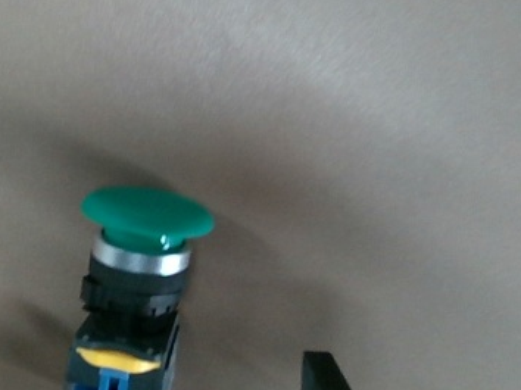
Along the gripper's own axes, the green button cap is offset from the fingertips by 3 millimeters to the right, 42 millimeters up and 1 millimeter forward.
